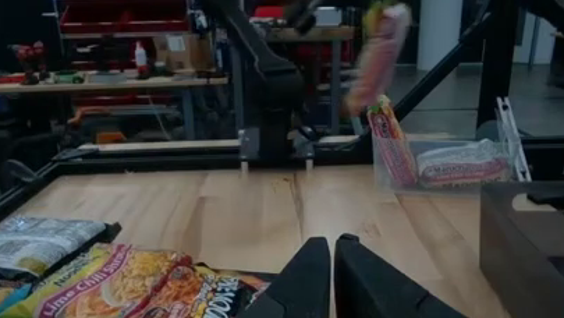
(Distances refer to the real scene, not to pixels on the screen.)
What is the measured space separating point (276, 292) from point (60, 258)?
427 millimetres

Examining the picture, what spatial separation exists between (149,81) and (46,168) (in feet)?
7.195

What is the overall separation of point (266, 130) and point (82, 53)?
2.934 metres

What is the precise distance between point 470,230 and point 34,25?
13.084 feet

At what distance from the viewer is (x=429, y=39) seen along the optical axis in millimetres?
4564

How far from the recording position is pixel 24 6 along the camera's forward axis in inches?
143.77

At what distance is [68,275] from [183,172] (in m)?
0.375

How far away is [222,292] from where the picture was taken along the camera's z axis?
36.6 cm

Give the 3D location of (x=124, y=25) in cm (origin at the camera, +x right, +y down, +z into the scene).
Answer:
(-119.2, -100.6, 351.0)

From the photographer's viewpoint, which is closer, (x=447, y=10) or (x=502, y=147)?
(x=502, y=147)

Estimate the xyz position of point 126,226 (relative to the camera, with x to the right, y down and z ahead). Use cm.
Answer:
(-19.6, 8.6, 57.0)

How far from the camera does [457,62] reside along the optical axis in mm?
726

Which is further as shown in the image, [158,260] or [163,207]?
[163,207]

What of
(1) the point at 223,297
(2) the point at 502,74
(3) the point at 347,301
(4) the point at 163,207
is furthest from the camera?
(2) the point at 502,74

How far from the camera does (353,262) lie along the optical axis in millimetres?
87

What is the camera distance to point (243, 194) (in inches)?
25.90

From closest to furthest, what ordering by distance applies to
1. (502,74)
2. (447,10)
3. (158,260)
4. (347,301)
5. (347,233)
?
(347,301) → (158,260) → (347,233) → (502,74) → (447,10)

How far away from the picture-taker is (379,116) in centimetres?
62.9

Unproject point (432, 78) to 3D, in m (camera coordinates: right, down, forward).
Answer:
(0.246, -0.130, 0.736)

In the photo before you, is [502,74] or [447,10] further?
[447,10]

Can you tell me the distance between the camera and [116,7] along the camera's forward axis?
359.6cm

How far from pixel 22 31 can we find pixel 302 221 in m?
3.878

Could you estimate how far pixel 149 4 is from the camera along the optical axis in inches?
141.69
